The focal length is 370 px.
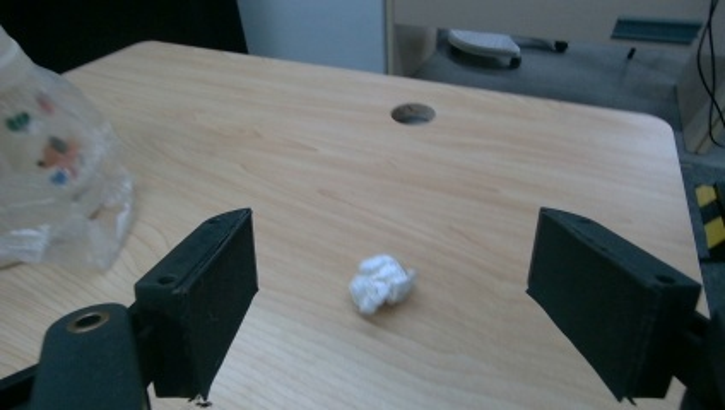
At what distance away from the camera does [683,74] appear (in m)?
1.72

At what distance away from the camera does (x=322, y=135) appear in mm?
403

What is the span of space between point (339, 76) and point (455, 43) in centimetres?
165.0

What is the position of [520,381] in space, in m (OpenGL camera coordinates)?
(0.088, -0.099, -0.205)

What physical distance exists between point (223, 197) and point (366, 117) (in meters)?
0.19

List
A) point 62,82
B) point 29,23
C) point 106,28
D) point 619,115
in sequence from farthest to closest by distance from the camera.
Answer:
1. point 106,28
2. point 29,23
3. point 619,115
4. point 62,82

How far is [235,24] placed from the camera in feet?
5.27

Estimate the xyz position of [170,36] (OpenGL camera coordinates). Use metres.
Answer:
(-0.830, 0.728, -1.598)

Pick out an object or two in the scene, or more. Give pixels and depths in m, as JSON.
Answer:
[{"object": "paper ball", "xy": [382, 284], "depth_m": 0.225}]

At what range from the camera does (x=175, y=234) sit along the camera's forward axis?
0.30m

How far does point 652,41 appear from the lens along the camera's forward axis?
119.1 cm

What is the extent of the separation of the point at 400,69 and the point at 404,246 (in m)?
1.60

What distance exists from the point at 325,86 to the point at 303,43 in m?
1.40

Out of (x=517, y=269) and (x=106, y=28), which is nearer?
(x=517, y=269)

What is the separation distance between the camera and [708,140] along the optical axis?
1343 millimetres

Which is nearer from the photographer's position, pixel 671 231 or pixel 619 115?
pixel 671 231

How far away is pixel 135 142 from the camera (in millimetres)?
416

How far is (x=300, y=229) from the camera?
0.985 ft
